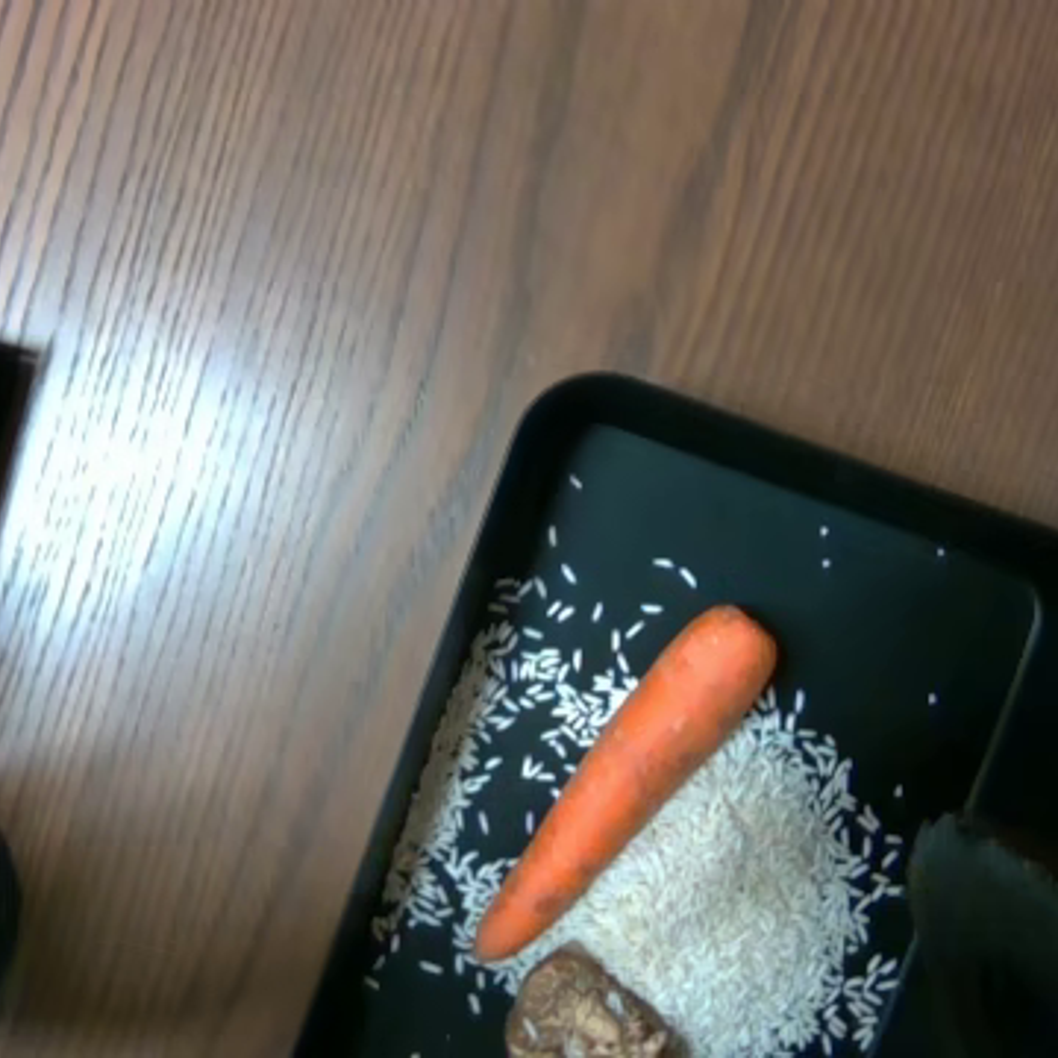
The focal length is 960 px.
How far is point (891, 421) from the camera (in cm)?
29.8
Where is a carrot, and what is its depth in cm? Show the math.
Location: (689, 703)
Edges: (483, 959), (751, 624)
Apparent size = sqrt((751 - 483)**2 + (959 - 624)**2) = 429 px
Real size ~ 13.5 cm
Depth = focal length * real size / apparent size = 960 * 13.5 / 429 = 30.2 cm
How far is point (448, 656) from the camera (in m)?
0.296
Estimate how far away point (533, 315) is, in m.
0.300
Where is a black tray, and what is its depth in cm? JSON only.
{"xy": [965, 627], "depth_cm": 29.8}
